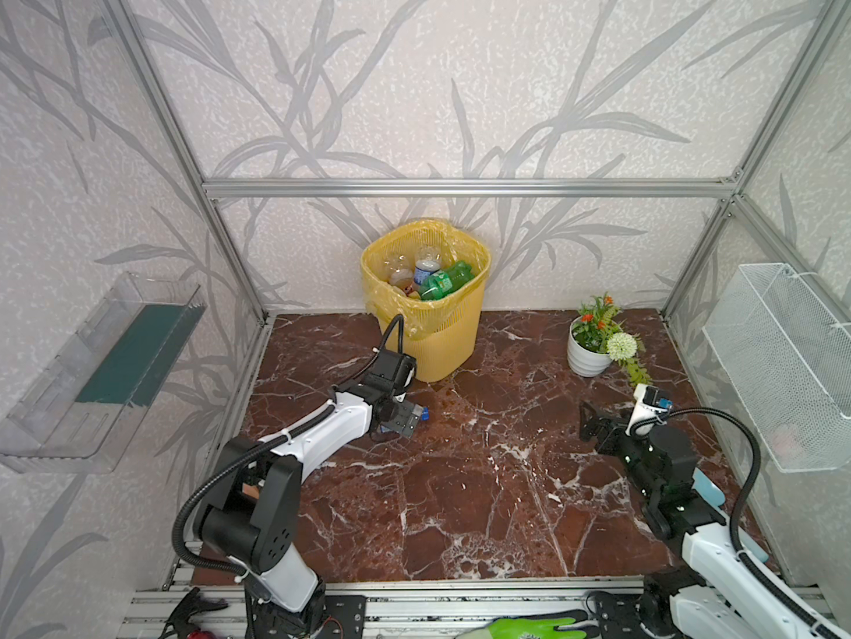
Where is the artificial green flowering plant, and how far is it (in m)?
(599, 329), 0.991 m
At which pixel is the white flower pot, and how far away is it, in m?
(588, 362), 1.029 m
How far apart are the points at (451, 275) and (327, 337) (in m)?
0.429
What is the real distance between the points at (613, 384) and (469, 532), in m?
0.518
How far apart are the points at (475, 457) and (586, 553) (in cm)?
28.6
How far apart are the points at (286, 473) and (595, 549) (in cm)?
64.2
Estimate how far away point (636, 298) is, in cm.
124.6
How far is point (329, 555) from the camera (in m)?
0.821
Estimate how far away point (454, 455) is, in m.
0.954
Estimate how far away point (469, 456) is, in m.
0.954
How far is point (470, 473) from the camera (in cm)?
92.9
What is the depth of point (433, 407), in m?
1.038
